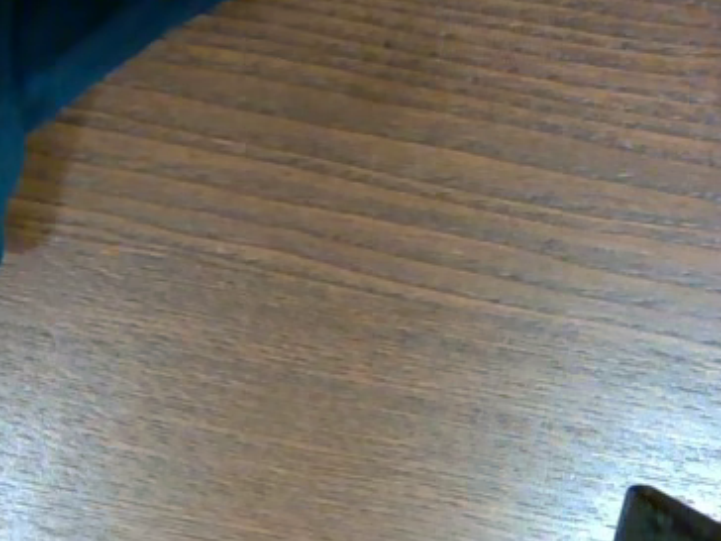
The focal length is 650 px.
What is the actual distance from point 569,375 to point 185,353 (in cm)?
9.5

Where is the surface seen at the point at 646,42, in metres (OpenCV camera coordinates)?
(0.058, -0.046, 0.136)

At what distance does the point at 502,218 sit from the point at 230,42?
0.233 feet

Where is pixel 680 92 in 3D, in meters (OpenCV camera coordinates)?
(0.066, -0.037, 0.139)

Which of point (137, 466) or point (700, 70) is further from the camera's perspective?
point (137, 466)

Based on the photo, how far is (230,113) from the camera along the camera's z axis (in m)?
0.142

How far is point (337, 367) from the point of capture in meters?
0.160

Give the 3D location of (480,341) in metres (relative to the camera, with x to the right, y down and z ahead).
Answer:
(0.028, 0.017, 0.156)

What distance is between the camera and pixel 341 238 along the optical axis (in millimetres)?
150

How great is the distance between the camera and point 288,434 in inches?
6.53

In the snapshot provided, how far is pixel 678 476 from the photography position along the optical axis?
16.5 cm

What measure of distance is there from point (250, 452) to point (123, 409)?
1.40 inches

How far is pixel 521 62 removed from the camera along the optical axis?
13.8 cm

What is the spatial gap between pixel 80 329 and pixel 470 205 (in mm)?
101

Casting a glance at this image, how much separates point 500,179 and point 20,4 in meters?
0.103

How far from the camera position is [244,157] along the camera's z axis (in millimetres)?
145

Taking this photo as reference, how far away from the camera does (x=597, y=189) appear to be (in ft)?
0.477

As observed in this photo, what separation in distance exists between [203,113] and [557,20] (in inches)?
3.03

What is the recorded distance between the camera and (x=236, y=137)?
0.472 ft

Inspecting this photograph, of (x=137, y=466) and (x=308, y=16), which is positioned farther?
(x=137, y=466)
